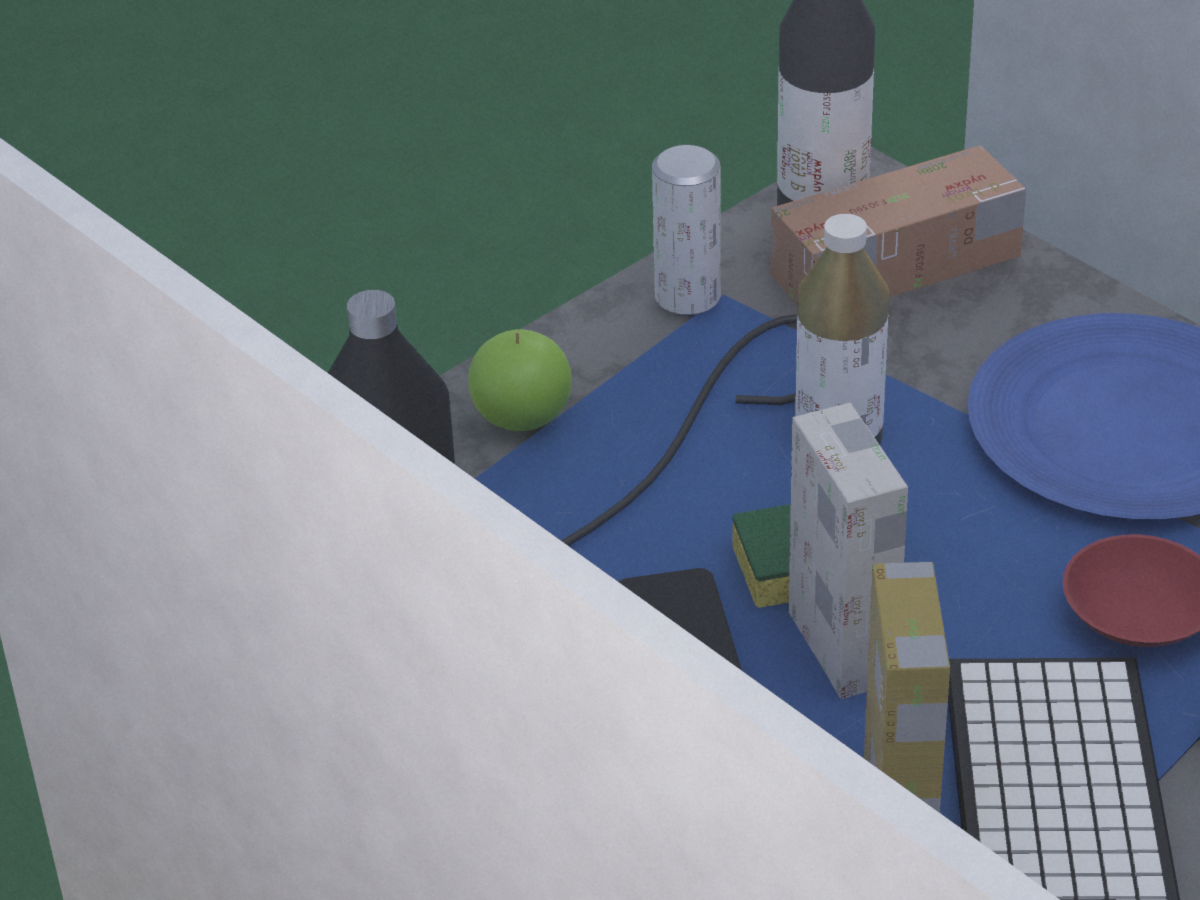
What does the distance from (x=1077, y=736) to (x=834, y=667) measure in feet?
0.56

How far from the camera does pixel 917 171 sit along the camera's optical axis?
223.8 centimetres

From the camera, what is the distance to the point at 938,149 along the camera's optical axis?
376.6 cm

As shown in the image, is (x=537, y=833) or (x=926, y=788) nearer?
(x=537, y=833)

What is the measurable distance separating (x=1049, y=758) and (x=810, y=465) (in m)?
0.25

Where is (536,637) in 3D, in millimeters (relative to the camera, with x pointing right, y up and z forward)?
(-31, -92, 1355)

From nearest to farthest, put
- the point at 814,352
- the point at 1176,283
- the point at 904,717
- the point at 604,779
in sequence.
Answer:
the point at 604,779
the point at 904,717
the point at 814,352
the point at 1176,283

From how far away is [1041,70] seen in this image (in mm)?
2427

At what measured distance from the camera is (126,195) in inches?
147.30

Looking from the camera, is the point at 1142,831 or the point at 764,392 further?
the point at 764,392

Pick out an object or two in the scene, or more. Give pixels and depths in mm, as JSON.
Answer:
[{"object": "box", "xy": [840, 537], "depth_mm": 1792}]

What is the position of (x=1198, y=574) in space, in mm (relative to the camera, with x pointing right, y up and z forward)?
(420, -87, 1932)

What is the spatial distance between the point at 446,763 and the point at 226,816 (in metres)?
0.35

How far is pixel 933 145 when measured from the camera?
3.77 meters

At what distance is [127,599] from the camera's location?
1.75 m

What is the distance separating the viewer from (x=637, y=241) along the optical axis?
362.4cm

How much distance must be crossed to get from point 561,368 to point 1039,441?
0.36 m

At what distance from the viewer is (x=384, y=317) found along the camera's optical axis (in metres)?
1.71
